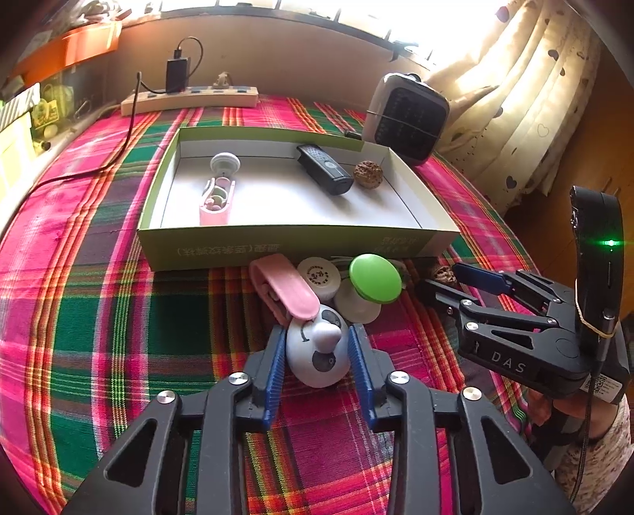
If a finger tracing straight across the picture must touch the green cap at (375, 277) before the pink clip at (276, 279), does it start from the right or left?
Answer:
right
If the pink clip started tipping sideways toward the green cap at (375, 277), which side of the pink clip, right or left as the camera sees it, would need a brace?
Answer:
right
